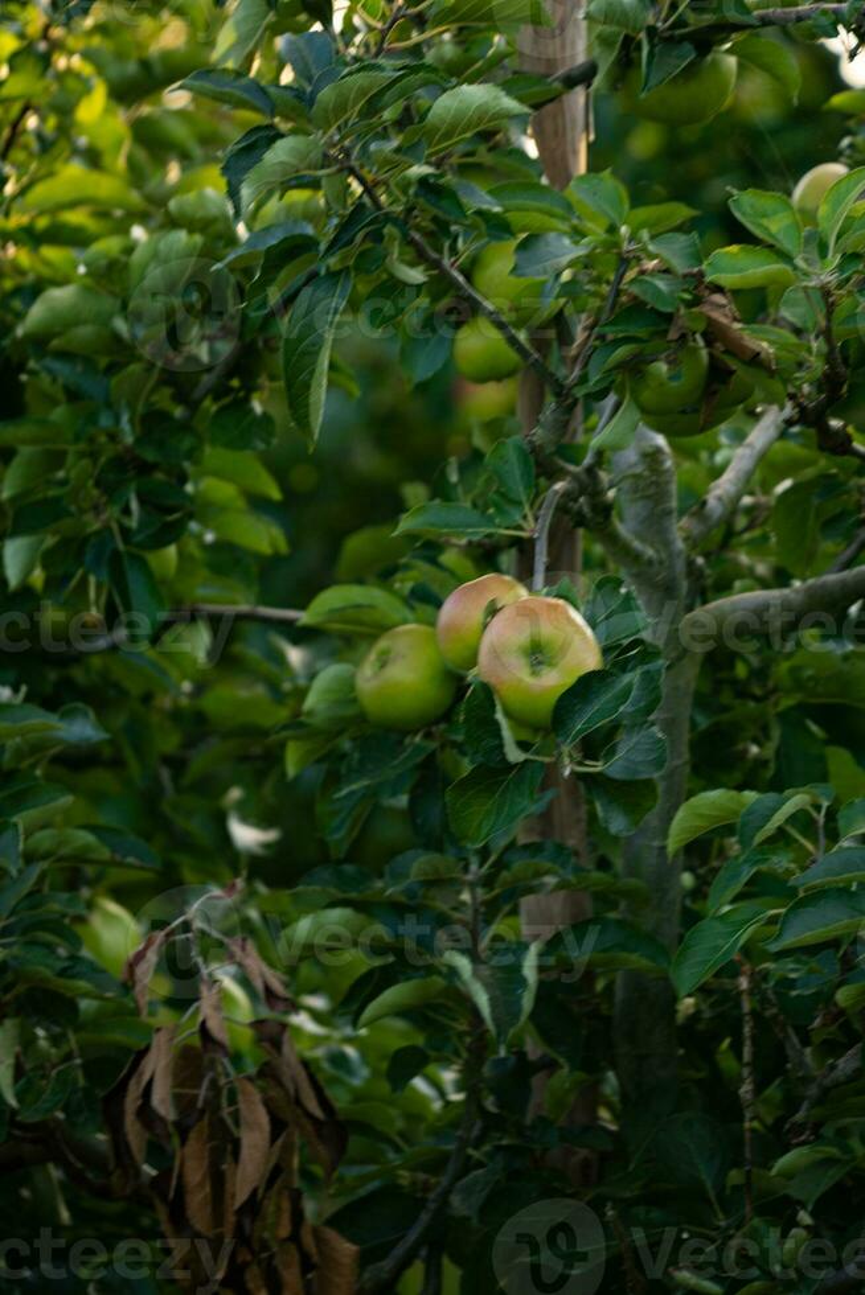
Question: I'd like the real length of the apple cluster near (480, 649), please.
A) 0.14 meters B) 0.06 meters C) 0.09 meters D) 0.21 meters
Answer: A

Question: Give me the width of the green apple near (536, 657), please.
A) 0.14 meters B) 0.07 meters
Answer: B

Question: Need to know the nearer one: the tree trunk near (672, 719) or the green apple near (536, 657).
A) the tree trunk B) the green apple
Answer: B

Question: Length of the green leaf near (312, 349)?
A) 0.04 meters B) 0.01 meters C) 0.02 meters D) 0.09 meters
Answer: D

